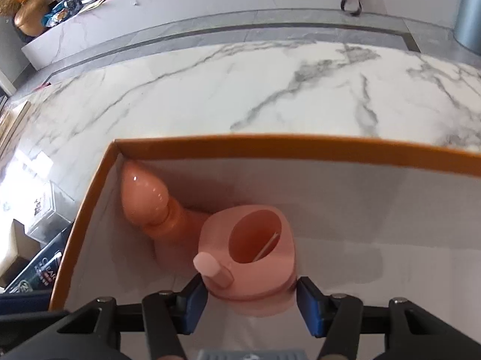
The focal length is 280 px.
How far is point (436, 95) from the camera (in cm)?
25.4
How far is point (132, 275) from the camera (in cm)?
15.1
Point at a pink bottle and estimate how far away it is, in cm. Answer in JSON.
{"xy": [254, 283], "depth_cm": 11.6}
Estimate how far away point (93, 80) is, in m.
0.39
